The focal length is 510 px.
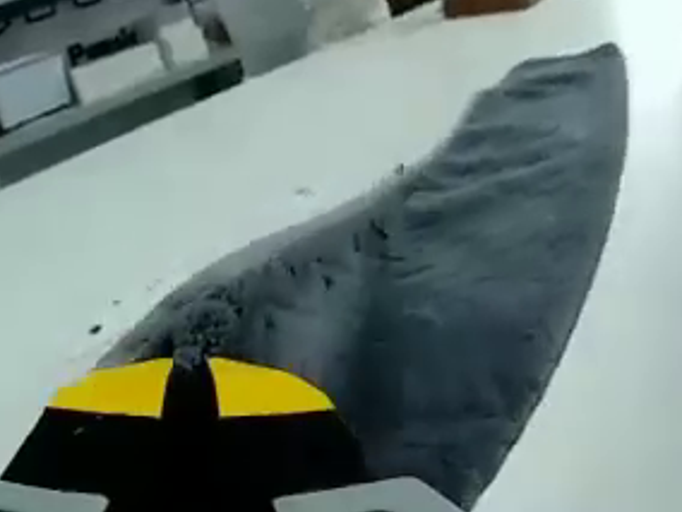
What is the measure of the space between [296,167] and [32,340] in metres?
0.323

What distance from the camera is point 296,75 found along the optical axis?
102.3 cm

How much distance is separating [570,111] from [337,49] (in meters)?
0.885

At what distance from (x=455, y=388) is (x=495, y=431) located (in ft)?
0.097

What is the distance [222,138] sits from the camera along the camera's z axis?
2.369 feet

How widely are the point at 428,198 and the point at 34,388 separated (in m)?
0.292

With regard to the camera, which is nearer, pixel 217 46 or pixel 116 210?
pixel 116 210

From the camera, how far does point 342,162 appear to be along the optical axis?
522mm

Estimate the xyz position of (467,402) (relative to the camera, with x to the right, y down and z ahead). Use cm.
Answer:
(5.5, 6.2, 20.4)

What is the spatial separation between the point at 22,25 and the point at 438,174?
2.485 m

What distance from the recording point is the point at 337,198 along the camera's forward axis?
1.472 ft

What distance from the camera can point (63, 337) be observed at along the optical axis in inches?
12.88

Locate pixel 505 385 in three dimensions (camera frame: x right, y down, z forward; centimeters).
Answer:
(7.3, 5.7, 20.8)

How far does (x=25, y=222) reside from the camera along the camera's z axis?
1.862 feet

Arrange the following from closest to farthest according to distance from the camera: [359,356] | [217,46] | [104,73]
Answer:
[359,356] → [104,73] → [217,46]

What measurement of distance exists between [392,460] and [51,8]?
8.911ft

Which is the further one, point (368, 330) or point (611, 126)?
point (611, 126)

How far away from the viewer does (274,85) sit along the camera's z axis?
983 millimetres

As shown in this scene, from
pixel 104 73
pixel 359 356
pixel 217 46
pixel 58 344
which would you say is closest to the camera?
pixel 359 356

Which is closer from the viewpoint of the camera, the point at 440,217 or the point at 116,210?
the point at 440,217

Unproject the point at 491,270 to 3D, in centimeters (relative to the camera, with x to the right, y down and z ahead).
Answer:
(8.5, 1.1, 27.8)

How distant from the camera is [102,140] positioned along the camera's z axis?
2.348m

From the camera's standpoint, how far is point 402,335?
247 mm
